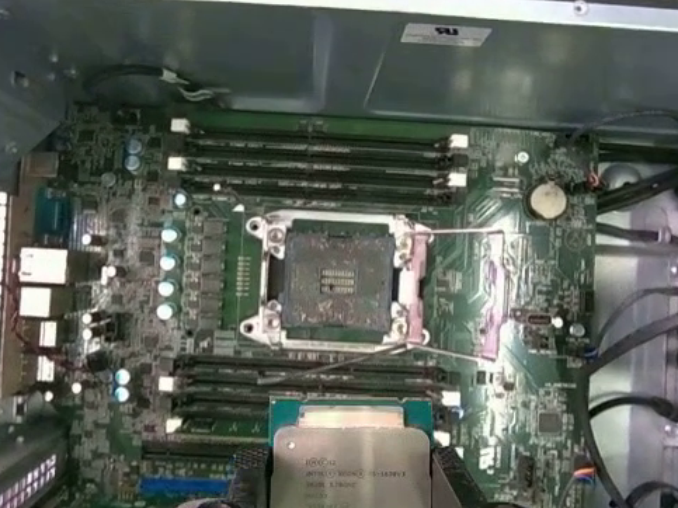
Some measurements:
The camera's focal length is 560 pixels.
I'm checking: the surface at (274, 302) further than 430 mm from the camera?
No.
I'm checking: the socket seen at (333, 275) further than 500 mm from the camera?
No.
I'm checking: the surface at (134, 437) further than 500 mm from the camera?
No.
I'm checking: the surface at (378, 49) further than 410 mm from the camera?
No.
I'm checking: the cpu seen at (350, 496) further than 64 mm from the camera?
Yes.
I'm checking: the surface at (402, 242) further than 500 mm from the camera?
No.
